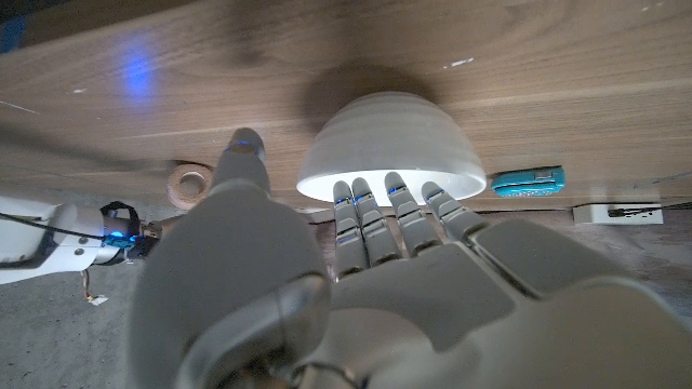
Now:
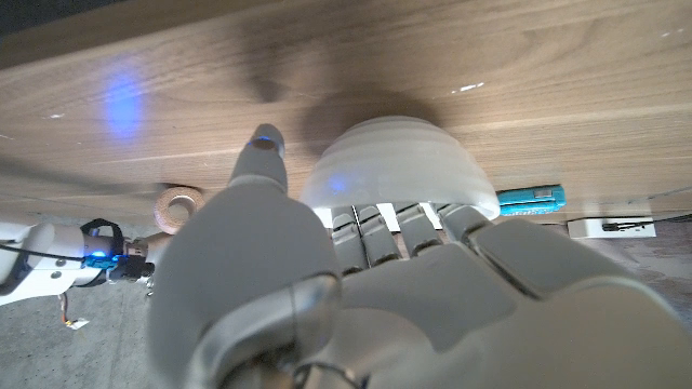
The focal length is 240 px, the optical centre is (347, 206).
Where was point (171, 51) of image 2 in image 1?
[181, 27]
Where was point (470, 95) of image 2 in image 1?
[462, 71]
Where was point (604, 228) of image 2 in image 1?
[610, 214]
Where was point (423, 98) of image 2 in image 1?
[416, 74]
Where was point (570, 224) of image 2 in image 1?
[575, 209]
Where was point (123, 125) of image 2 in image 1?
[138, 101]
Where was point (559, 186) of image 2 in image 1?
[560, 167]
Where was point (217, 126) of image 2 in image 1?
[224, 102]
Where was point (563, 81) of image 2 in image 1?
[551, 56]
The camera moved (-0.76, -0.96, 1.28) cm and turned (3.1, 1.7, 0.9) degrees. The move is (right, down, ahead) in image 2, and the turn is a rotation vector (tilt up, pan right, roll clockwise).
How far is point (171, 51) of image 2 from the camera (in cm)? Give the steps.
Match in image 1: (181, 27)
Lens distortion: small, but non-square pixels can throw off triangulation
Estimated depth ≈ 11.3 cm
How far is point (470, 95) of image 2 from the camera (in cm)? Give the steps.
Match in image 1: (462, 71)
Lens distortion: small, but non-square pixels can throw off triangulation
Estimated depth ≈ 14.4 cm
